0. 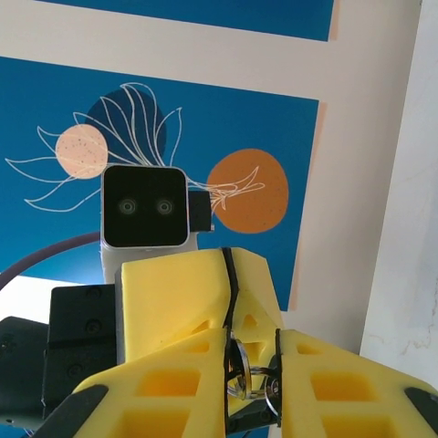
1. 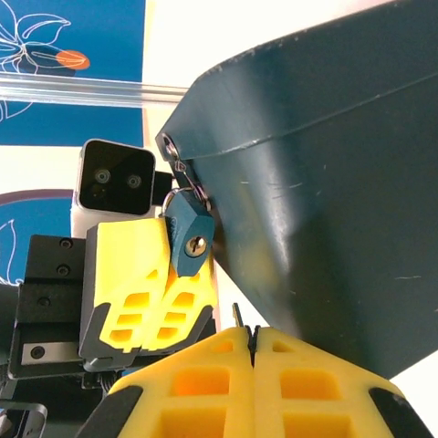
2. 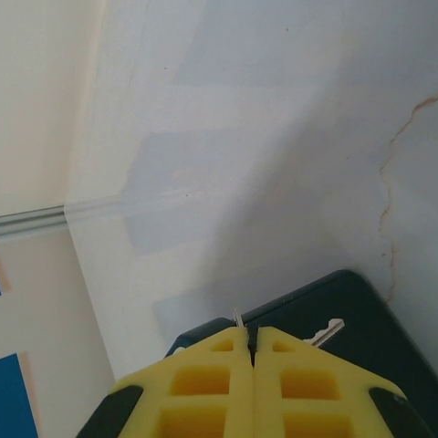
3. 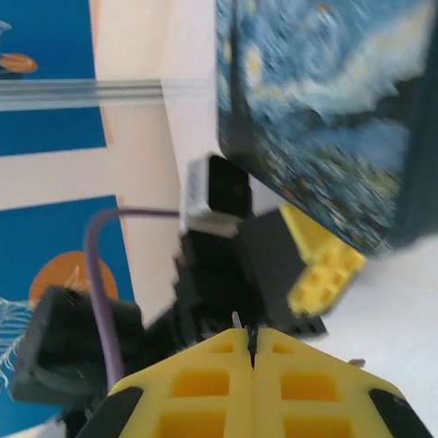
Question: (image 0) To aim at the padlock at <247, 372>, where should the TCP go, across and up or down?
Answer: 0.1 inches left / 0.5 inches down.

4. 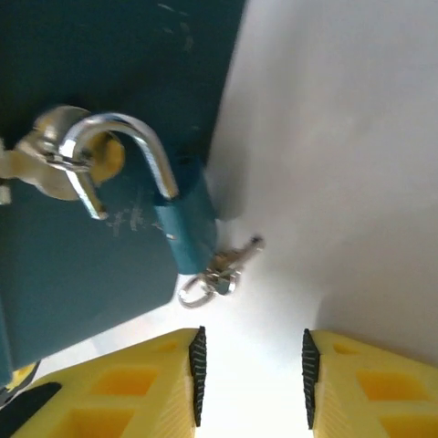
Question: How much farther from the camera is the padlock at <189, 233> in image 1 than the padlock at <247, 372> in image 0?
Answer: 0.9 inches.

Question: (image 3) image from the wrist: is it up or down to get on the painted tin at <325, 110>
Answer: Up.

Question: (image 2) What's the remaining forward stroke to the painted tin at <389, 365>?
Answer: Approx. 0.8 inches.

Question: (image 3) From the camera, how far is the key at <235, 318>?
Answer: Approx. 7.6 inches.

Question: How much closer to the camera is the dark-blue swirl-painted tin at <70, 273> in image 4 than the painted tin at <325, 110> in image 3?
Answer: 1.5 inches.

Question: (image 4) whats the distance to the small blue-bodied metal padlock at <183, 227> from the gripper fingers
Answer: Approx. 1.4 inches.

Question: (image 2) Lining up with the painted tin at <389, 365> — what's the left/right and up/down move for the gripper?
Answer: 1.9 inches right / 1.2 inches down.

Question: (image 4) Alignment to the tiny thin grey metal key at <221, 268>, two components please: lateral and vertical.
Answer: 0.4 inches left / 0.4 inches up.

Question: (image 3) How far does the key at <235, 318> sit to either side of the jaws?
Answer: 0.4 inches left.

